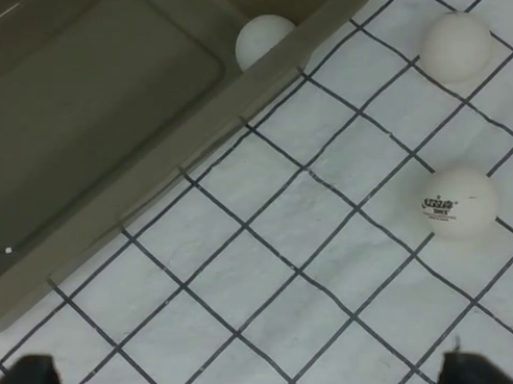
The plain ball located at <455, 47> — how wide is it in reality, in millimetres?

about 40 millimetres

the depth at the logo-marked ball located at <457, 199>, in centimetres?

about 47.4 centimetres

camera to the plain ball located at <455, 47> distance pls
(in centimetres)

about 54.3 centimetres

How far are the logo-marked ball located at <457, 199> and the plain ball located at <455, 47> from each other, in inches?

about 4.4 inches

